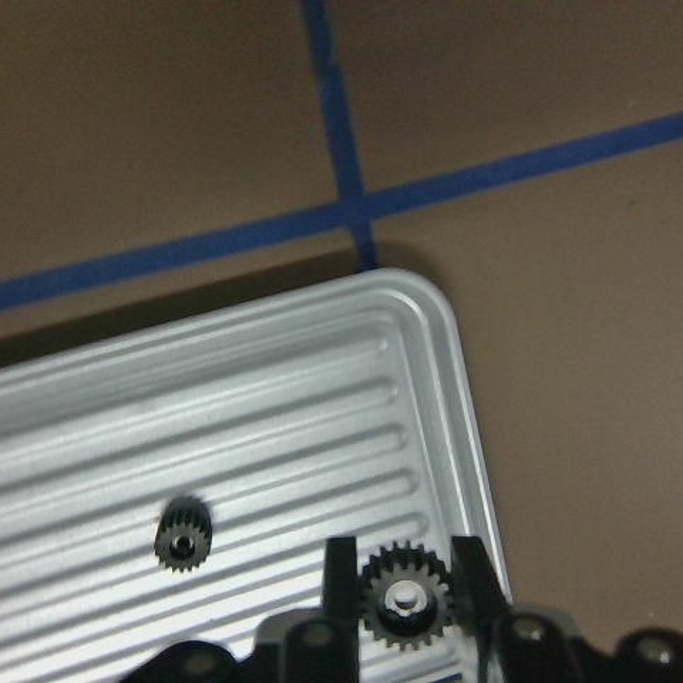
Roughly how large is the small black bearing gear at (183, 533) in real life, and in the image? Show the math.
Actual size ≈ 2.8 cm
Edge pixels: (178, 569), (190, 496)
Size in the image = √((190 − 178)² + (569 − 496)²) = 74 px
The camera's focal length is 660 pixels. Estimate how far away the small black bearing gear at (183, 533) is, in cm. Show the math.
Depth = focal length × actual size ÷ size in the image = 660 × 2.8 ÷ 74 = 25.0 cm
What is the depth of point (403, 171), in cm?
25.3
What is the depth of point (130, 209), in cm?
24.0
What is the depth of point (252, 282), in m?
0.252
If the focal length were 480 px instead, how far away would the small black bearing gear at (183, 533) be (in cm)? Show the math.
Depth = focal length × actual size ÷ size in the image = 480 × 2.8 ÷ 74 = 18.2 cm
